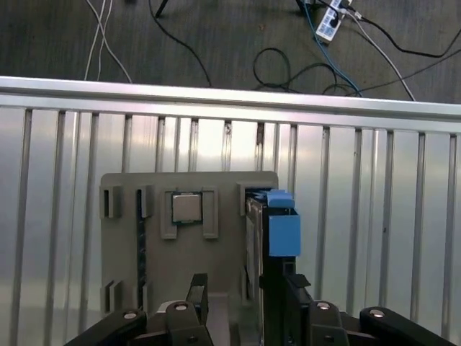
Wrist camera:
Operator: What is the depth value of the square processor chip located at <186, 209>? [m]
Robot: 0.323 m
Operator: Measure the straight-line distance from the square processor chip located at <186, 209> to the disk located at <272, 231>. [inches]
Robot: 6.3 in
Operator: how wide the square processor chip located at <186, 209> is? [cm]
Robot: 3.4 cm
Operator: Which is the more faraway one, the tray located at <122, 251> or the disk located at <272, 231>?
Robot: the tray
